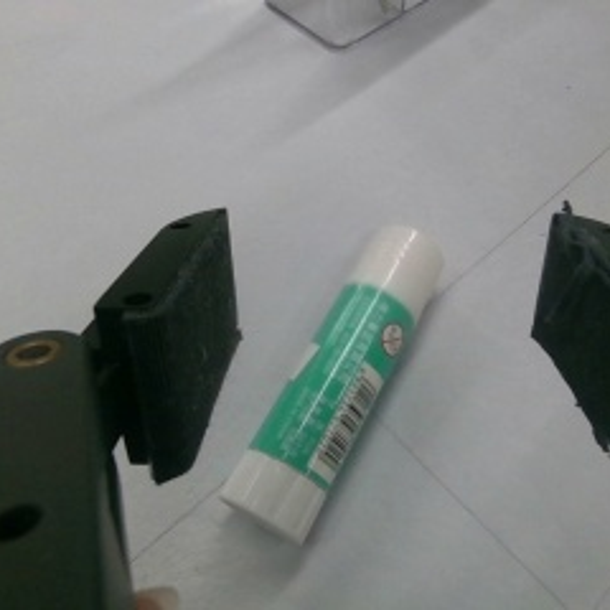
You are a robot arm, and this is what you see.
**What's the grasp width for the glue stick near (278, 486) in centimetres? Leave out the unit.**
2.3

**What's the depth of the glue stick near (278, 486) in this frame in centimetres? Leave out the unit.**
13.7

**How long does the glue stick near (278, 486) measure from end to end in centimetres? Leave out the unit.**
9.5

